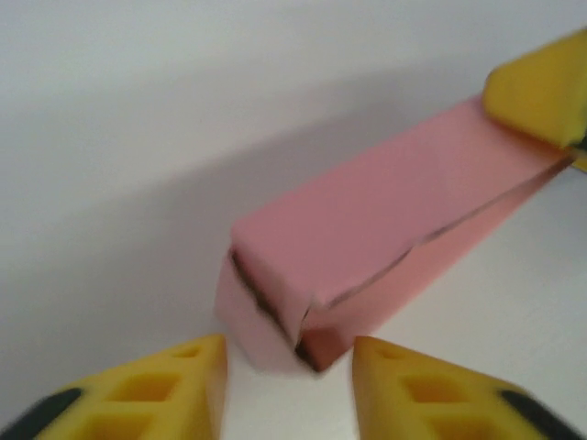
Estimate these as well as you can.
Taking 51 cm as the threshold, is point (443, 82) beyond it from the camera? Answer: No
What depth would a depth sensor at the camera report for point (150, 156)? Tell me briefly. Answer: That's 20.2 cm.
Check whether the distance from the camera to point (270, 196) is below 48 cm. Answer: Yes
Is distance camera to point (322, 104) smaller than 50 cm? Answer: Yes
20 cm: is point (490, 114) farther than that from the camera? Answer: No
